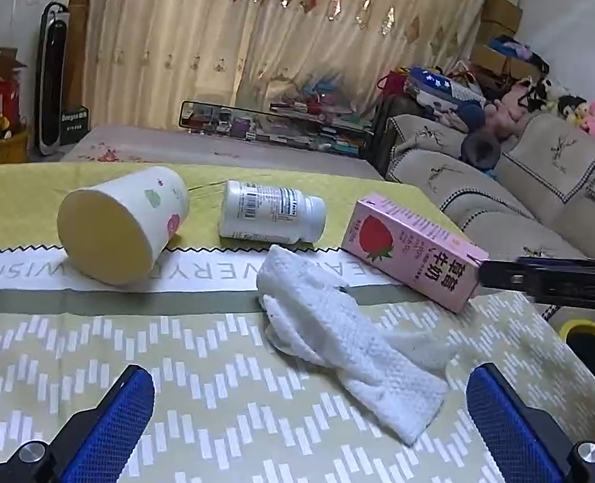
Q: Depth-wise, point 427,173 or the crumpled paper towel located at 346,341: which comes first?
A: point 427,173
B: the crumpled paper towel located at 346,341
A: B
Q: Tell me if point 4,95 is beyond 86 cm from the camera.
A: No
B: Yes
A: B
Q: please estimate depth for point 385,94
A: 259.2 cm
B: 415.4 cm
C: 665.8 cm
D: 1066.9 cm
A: A
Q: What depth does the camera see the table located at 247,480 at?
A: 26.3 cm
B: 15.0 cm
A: B
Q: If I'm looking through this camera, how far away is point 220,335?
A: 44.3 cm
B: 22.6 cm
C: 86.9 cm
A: B
